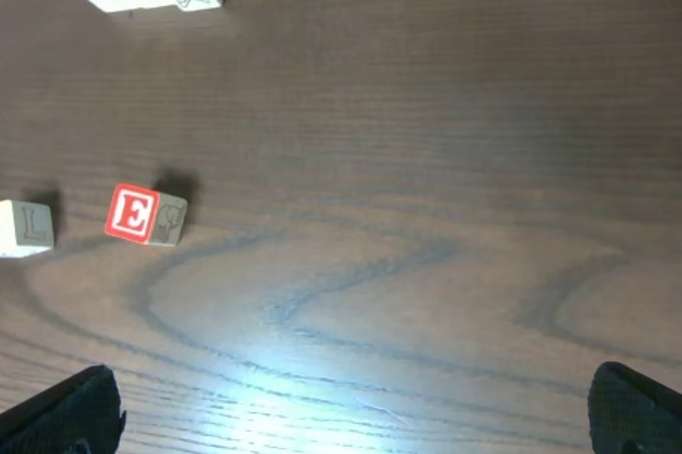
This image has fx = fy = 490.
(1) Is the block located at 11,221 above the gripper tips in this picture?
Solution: yes
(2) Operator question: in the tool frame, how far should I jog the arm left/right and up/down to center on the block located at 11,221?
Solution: left: 20.5 cm, down: 4.7 cm
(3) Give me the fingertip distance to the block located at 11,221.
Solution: 28.5 cm
